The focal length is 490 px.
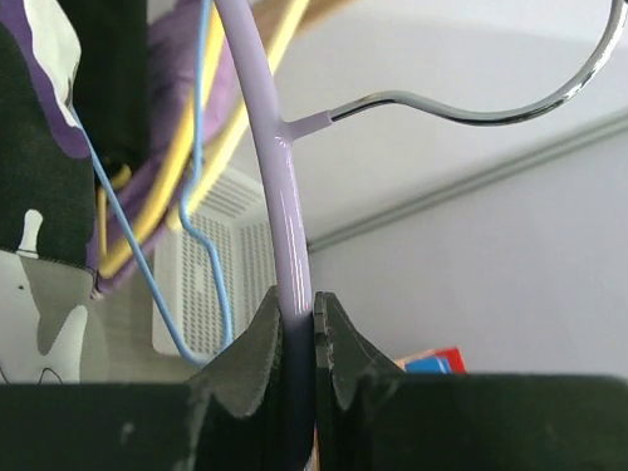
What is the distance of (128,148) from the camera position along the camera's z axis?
303 mm

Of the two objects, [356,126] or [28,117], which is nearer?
[28,117]

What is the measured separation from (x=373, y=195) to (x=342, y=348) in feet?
3.32

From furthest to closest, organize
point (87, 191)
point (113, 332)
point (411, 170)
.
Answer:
point (411, 170) > point (113, 332) > point (87, 191)

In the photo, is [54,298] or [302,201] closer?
[54,298]

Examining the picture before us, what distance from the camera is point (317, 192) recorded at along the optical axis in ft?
3.46

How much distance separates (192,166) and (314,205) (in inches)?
32.31

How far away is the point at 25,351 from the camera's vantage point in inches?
5.69

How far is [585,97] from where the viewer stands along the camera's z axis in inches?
33.39

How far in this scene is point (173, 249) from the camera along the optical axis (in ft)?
2.36

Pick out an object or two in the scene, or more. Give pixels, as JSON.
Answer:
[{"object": "lilac hanger", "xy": [280, 153]}]

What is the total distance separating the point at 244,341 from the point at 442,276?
38.61 inches

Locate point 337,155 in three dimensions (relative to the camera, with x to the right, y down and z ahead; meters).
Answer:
(0.044, -0.153, 0.937)

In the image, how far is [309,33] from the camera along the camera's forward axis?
680 mm

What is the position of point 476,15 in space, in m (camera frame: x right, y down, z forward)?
(0.227, -0.306, 0.679)

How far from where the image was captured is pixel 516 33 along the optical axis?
0.71 metres

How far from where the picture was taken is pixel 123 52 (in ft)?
1.04

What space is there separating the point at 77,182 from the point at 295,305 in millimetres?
100
